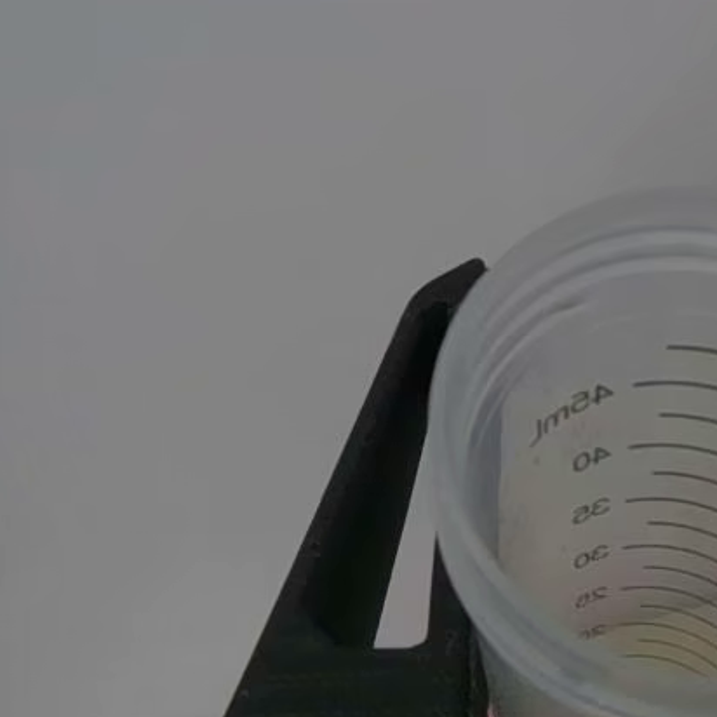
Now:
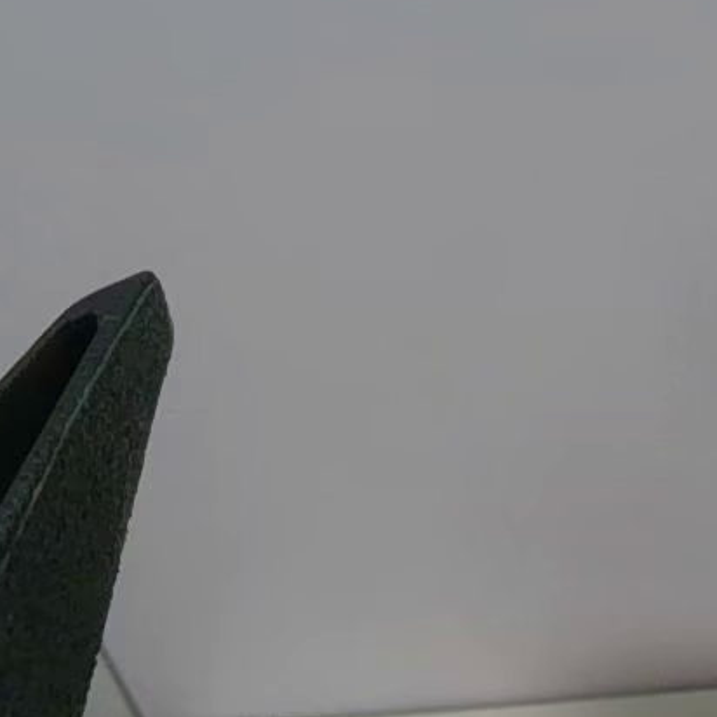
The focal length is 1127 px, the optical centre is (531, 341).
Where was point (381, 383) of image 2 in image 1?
[191, 270]
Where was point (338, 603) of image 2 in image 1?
[167, 592]
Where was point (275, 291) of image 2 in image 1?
[11, 139]
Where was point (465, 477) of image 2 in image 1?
[322, 395]
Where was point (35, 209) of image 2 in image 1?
out of view
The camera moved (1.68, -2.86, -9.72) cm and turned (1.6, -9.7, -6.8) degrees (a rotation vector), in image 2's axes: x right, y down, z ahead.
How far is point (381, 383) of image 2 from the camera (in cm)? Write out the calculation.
Match in image 1: (191, 270)
Lens distortion: small
Without the rotation = (191, 270) rotated by (-1.6, 9.7, 6.8) degrees = (399, 276)
Parallax in y = 276 - 383 = -107 px
Pixels from centre = 276 - 341 = -65 px
Depth = (focal length · move down - pixels from centre · move ahead) / parallax = (1127 · (-2.86) - (-65) · (-9.72)) / (-107) = (-3223.22 - 631.8) / (-107) = -3855.02 / (-107) = 36.0 cm
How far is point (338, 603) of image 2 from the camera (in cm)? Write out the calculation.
Match in image 1: (167, 592)
Lens distortion: small
Without the rotation = (167, 592) rotated by (-1.6, 9.7, 6.8) degrees = (339, 582)
Parallax in y = 582 - 603 = -21 px
Pixels from centre = 582 - 341 = 241 px
Depth = (focal length · move down - pixels from centre · move ahead) / parallax = (1127 · (-2.86) - 241 · (-9.72)) / (-21) = (-3223.22 - (-2342.52)) / (-21) = -880.7 / (-21) = 41.9 cm
